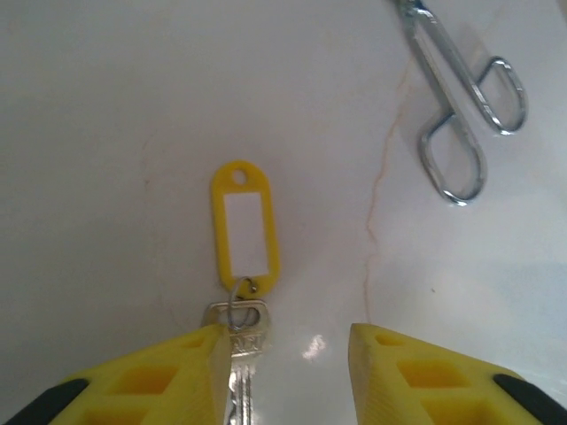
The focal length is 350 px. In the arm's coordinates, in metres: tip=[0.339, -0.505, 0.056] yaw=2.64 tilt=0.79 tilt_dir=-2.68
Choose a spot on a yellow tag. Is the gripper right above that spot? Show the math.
Yellow tag: at (245, 228)
Spot straight below the gripper: (244, 327)
Offset right in the image ≈ 0.000 m
Offset up in the image ≈ 0.034 m
Image right, in the arm's axes = (cos(yaw), sin(yaw)) = (cos(2.64), sin(2.64)) = (-0.877, 0.481)
Image up, in the arm's axes = (-sin(yaw), cos(yaw)) = (-0.481, -0.877)
Move = offset right * image right + offset up * image up = 0.000 * (-0.877, 0.481) + 0.034 * (-0.481, -0.877) = (-0.016, -0.030) m
Target = tip + move = (0.339, -0.505) + (-0.016, -0.030) = (0.323, -0.535) m
Distance to move = sqrt((-0.016)^2 + (-0.030)^2) = 0.034 m
Lined up (within 0.02 m)? 0.034 >= 0.02, so no
